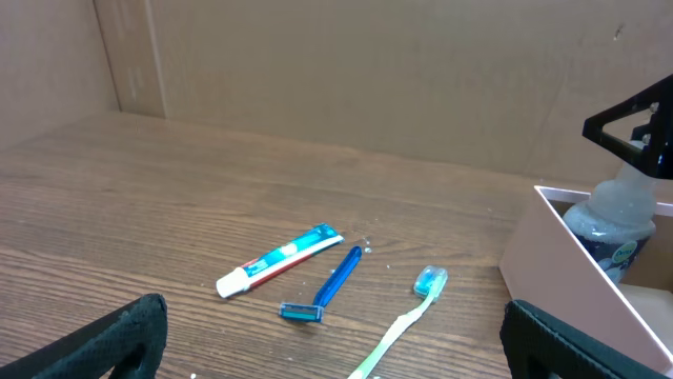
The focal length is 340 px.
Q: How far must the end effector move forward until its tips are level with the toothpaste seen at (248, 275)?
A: 16.7 centimeters
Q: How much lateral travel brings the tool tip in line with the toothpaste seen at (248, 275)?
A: Left: 7.9 centimeters
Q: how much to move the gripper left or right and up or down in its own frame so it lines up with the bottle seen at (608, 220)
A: Right: 22.4 centimeters, down: 7.3 centimeters
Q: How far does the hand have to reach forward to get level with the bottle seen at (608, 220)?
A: 17.1 centimeters
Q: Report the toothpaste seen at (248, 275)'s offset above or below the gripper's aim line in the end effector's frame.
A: Down: 12.7 centimeters
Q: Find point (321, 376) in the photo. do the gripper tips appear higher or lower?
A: Higher
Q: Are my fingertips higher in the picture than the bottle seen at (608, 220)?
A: No
